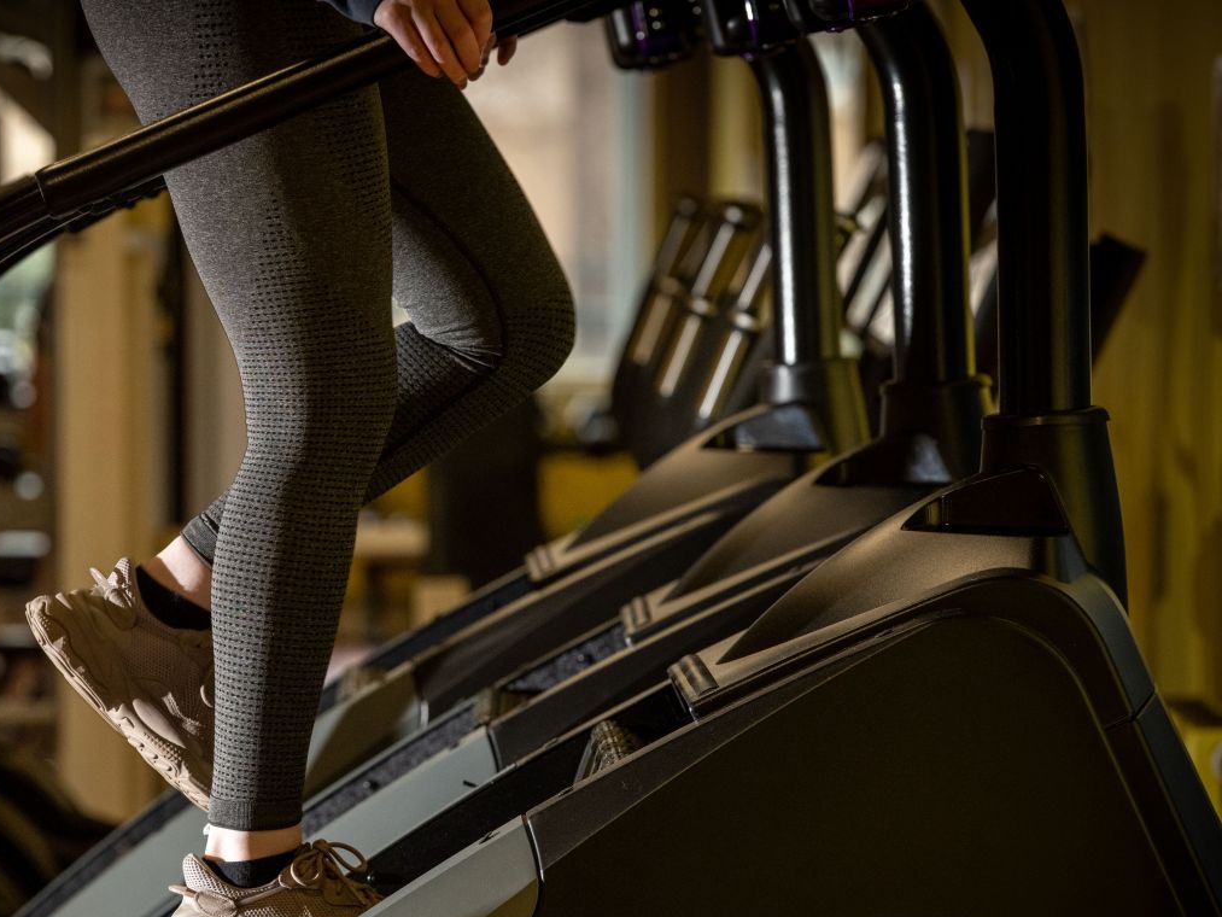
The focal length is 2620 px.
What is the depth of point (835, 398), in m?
2.658
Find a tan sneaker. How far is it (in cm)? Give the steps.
Location: (135, 675)
Edges: (72, 591), (208, 806)
Apparent size = √((208 − 72)² + (806 − 591)²) = 254 px
Physical size ≈ 20.9 cm
Depth = focal length × physical size ÷ apparent size = 2620 × 20.9 ÷ 254 = 215.6 cm
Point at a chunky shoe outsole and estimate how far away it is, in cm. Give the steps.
Location: (111, 700)
Edges: (28, 605), (206, 810)
Apparent size = √((206 − 28)² + (810 − 605)²) = 271 px
Physical size ≈ 22.1 cm
Depth = focal length × physical size ÷ apparent size = 2620 × 22.1 ÷ 271 = 213.7 cm
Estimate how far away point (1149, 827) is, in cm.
187.1
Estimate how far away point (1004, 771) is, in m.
1.874
